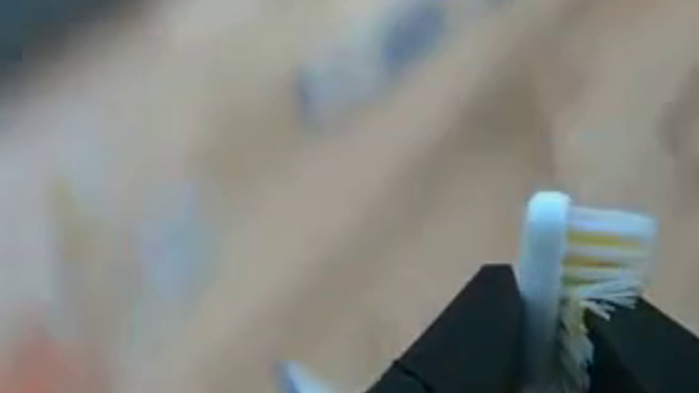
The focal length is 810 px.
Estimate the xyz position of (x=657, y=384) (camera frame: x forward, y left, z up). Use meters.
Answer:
(0.069, -0.027, -0.017)

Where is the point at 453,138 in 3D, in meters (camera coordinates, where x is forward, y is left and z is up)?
(0.451, -0.060, 0.033)

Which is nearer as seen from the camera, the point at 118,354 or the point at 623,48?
the point at 118,354

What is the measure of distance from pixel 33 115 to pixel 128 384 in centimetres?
17.1

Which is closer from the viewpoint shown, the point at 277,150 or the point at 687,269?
the point at 687,269

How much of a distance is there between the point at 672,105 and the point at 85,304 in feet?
1.103

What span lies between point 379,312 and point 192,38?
8.30 inches

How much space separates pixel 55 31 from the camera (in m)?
0.501

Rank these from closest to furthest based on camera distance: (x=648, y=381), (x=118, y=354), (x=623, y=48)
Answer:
1. (x=648, y=381)
2. (x=118, y=354)
3. (x=623, y=48)

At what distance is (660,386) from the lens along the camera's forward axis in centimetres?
6.9

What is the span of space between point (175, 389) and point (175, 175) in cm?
11.7

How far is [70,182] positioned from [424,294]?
193mm

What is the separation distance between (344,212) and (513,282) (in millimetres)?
328

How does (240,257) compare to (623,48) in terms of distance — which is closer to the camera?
(240,257)

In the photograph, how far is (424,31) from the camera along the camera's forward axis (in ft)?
1.628

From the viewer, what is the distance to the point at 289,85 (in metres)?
0.475

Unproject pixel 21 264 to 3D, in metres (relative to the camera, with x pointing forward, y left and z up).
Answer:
(0.418, 0.157, -0.032)

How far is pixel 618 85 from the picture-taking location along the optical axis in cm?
46.7

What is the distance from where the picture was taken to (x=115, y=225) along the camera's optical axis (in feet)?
1.406

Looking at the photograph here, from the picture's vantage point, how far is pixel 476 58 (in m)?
0.482

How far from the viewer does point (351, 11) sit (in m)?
0.507

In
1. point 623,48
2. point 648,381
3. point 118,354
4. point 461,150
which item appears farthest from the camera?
point 623,48

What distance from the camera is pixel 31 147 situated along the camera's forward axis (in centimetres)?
45.5
